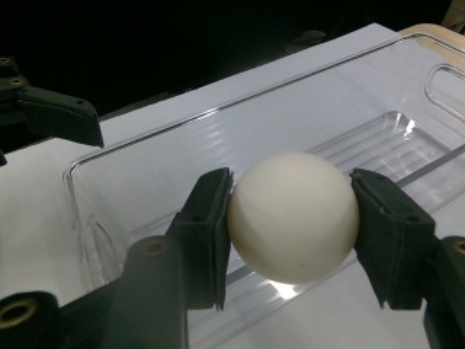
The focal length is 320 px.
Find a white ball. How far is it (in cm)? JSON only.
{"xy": [294, 213], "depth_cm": 8.3}
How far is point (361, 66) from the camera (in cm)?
22.6
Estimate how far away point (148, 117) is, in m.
0.315
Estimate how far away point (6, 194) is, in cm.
25.3
